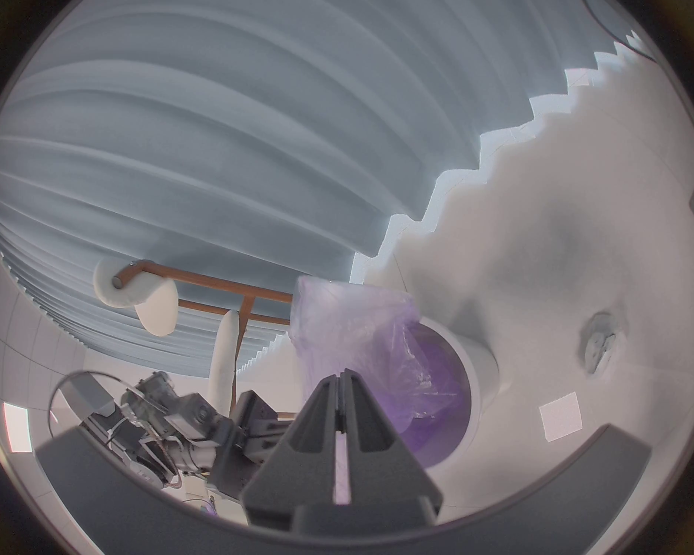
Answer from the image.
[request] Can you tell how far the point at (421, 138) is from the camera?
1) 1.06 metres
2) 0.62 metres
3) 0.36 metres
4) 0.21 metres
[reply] 3) 0.36 metres
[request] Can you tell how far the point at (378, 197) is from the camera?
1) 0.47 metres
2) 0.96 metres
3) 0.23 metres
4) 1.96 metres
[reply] 1) 0.47 metres
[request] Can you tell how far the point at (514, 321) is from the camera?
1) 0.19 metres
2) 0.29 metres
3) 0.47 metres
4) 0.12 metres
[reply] 2) 0.29 metres
